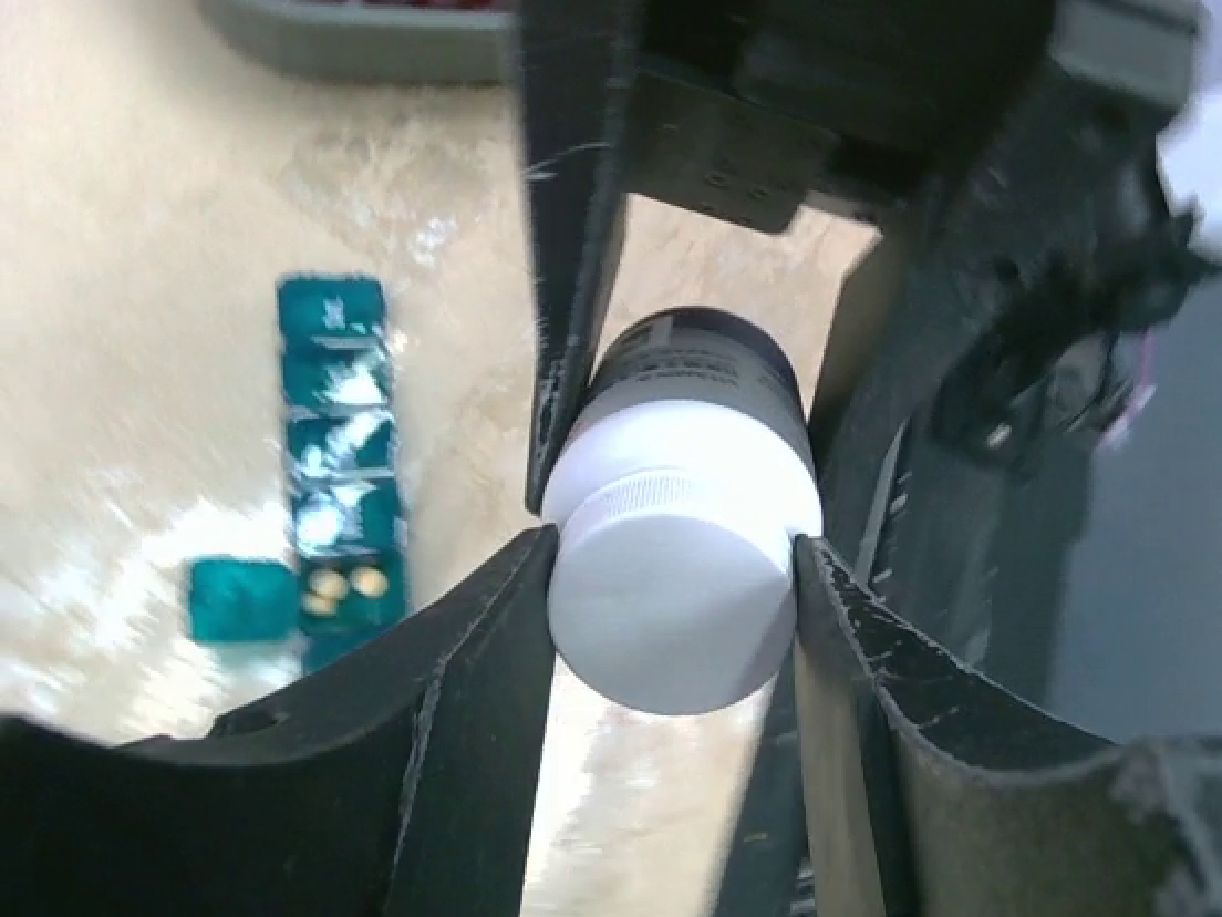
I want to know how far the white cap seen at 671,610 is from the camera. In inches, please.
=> Close to 5.2 in.
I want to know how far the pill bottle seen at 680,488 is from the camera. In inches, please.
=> Close to 5.2 in.
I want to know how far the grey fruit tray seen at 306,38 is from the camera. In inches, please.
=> Close to 14.1 in.
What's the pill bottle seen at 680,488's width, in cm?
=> Roughly 4.7 cm.
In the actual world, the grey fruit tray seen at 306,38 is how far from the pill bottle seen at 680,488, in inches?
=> I'd say 12.9 in.
